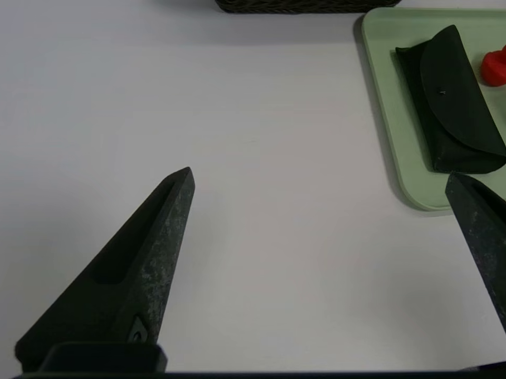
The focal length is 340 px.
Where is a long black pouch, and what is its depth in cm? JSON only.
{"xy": [465, 143], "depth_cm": 33.7}
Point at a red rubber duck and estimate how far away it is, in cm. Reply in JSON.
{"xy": [500, 65], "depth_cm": 39.4}
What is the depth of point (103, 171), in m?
0.317
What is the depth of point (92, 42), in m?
0.366
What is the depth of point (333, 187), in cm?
33.9
